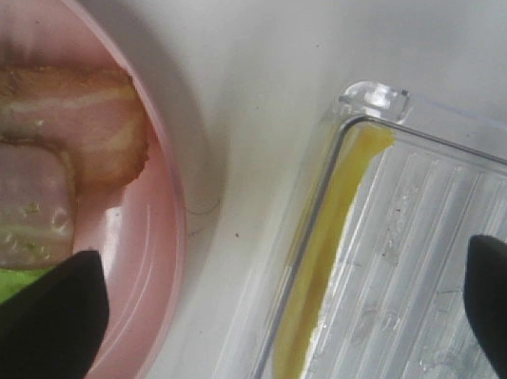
Question: How far in front of the tool tip does the plate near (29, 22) sit along the gripper's pointing direction, ignoring sideways offset?
Answer: 7.7 cm

Question: side-to-side offset of the plate from fingertips
Answer: Left 8.7 cm

